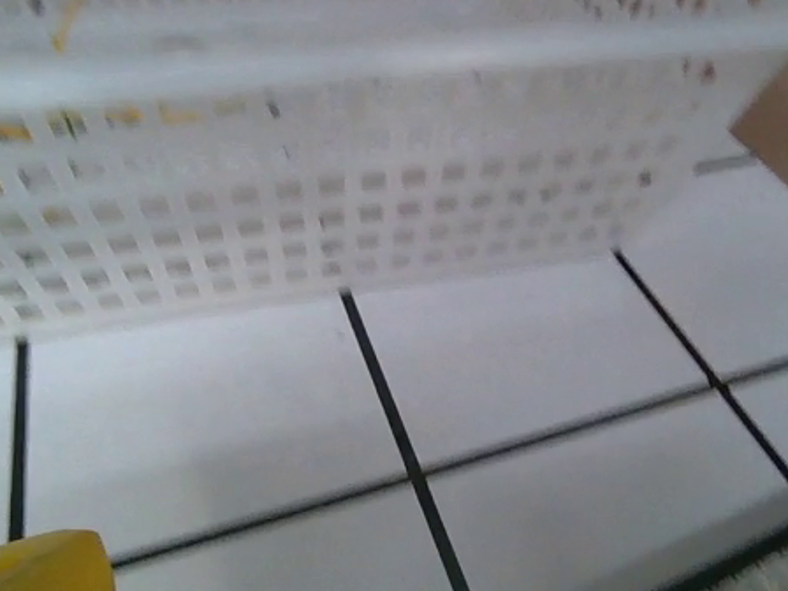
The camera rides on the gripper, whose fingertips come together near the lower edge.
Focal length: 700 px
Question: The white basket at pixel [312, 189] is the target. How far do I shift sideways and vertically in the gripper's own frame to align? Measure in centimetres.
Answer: left by 3.3 / up by 2.1

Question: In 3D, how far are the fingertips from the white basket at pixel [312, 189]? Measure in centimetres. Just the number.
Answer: 10.9

